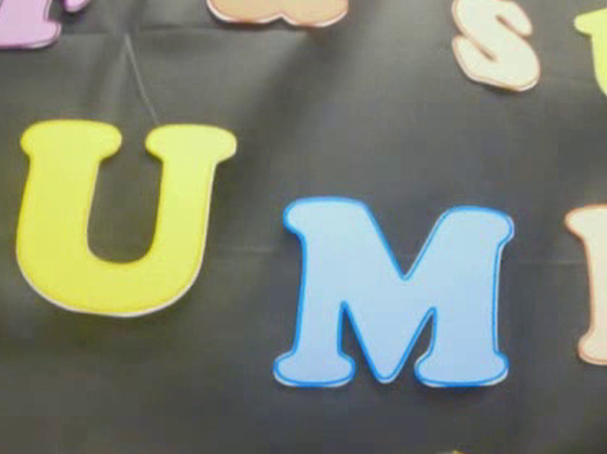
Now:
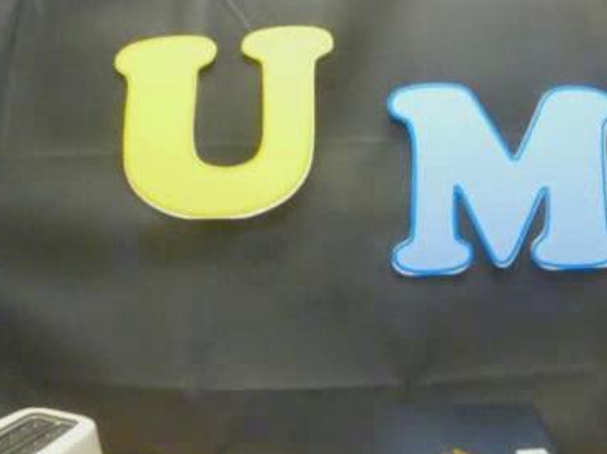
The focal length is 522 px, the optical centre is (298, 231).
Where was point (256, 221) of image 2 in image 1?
[139, 320]
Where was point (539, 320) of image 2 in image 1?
[417, 433]
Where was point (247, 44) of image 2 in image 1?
[152, 140]
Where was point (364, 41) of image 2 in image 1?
[268, 147]
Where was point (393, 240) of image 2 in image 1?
[276, 351]
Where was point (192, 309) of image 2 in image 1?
[67, 398]
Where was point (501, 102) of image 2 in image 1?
[398, 219]
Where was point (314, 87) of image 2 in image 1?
[212, 192]
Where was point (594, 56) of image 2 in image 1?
[500, 173]
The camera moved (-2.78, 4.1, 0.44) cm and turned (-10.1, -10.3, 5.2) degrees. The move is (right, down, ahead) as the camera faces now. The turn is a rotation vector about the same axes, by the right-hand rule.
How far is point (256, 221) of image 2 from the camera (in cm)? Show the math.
In image 1: (139, 320)
Lens distortion: too large to triangulate
Depth ~ 74.5 cm
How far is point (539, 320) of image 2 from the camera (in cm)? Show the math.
In image 1: (417, 433)
Lens distortion: too large to triangulate
Depth ~ 70.4 cm
